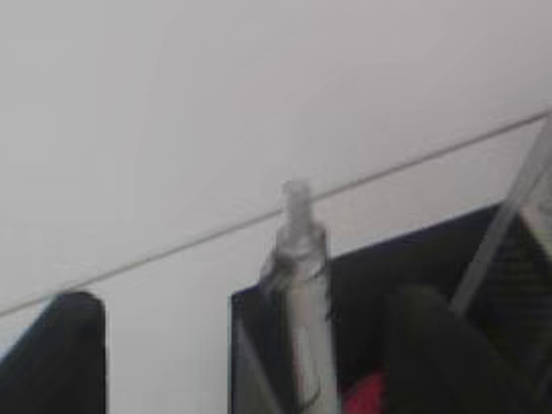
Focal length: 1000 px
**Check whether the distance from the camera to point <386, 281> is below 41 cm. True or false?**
True.

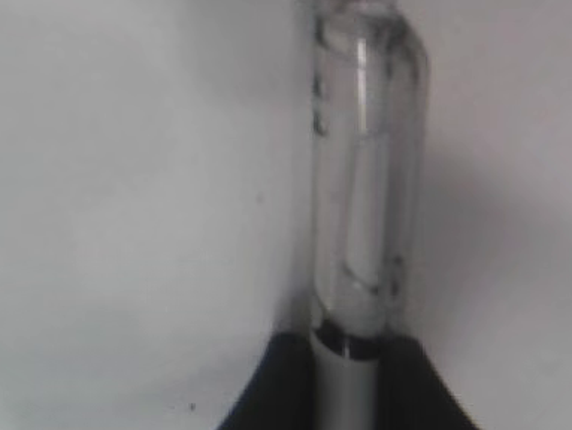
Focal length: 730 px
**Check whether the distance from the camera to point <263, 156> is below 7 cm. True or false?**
False.

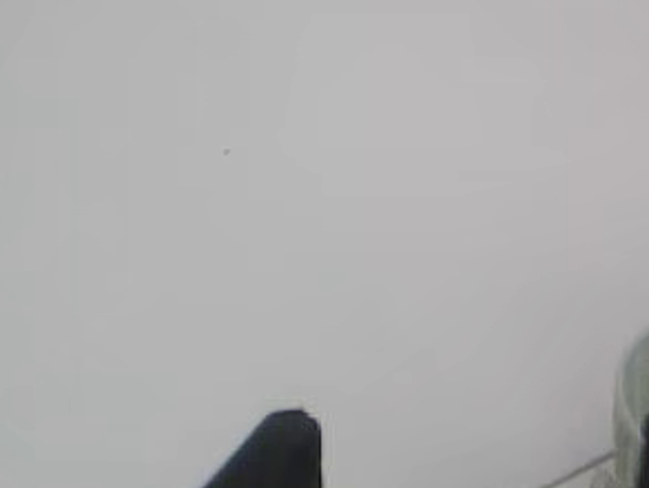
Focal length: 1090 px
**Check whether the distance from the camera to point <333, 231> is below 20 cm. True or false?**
False.

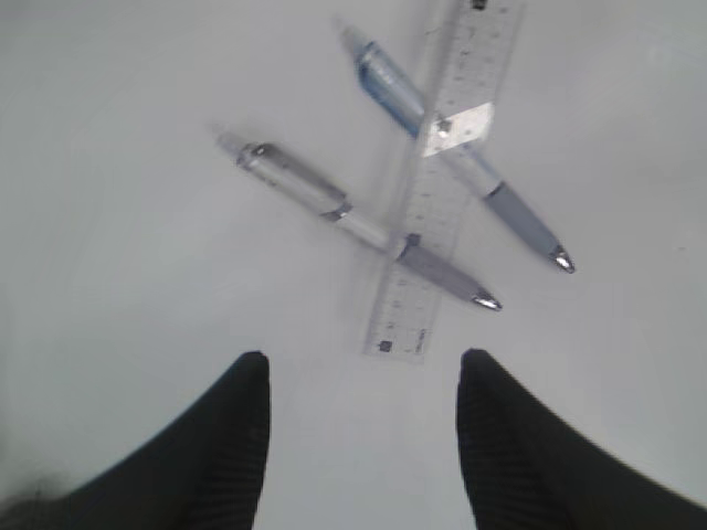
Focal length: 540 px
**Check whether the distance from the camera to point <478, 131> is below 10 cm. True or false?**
False.

